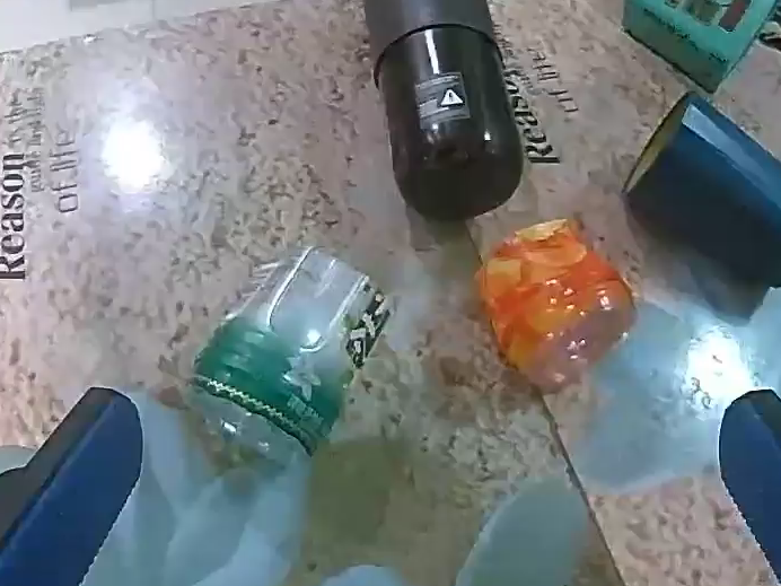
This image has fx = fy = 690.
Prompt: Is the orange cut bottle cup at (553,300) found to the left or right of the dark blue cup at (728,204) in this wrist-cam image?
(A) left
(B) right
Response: A

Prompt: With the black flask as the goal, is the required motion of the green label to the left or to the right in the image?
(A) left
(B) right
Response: B

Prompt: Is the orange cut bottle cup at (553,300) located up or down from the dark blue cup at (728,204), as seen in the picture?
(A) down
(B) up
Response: A

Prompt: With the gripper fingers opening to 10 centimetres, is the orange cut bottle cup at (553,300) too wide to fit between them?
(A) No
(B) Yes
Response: A

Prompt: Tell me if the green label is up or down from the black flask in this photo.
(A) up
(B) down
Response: B

